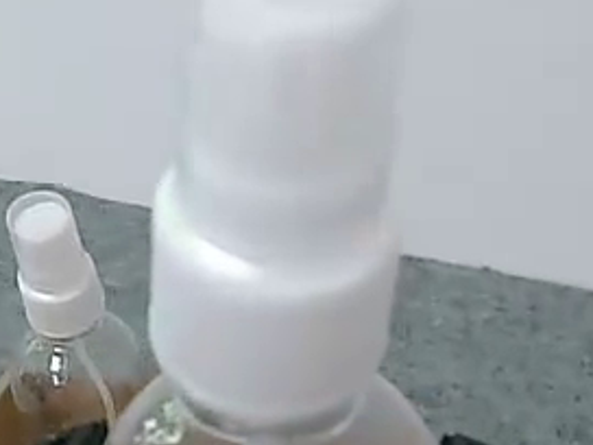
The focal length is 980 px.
**Distance of the surface at (443, 267) relative to the surface at (421, 193)? Give it in cm. Format: JSON**
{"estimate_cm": 3.9}

**Work out how far the surface at (443, 267) is from the camera's viewpoint. Give it in cm. Format: JSON**
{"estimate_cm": 46.3}

**From the camera, how far is the surface at (437, 40)? Give it in cm. Format: JSON**
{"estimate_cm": 40.5}

**how far is the surface at (576, 188) from the surface at (480, 221) in real life
Give it in cm. Format: JSON**
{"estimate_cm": 4.5}

**Where along the depth axis is the surface at (456, 271), counting from the camera? Give it in cm. Format: JSON**
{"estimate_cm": 46.0}

